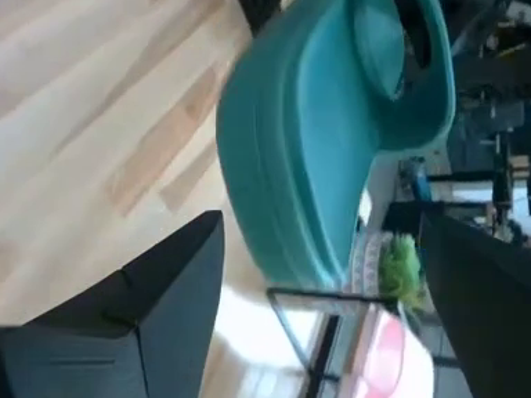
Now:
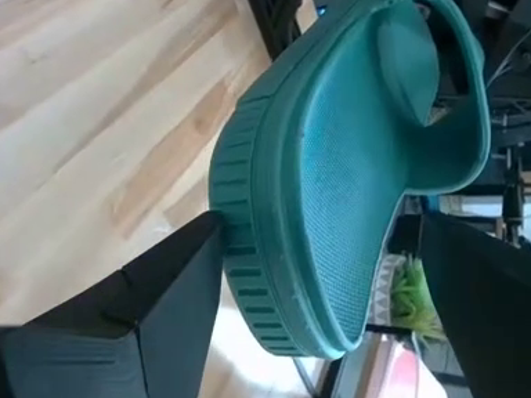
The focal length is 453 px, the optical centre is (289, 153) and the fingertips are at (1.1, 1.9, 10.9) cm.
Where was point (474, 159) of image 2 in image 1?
[441, 122]
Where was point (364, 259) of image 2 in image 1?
[344, 219]
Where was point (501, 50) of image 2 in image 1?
[459, 26]
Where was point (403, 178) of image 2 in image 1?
[376, 142]
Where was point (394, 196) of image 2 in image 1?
[369, 158]
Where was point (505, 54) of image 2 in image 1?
[463, 30]
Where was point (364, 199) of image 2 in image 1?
[344, 164]
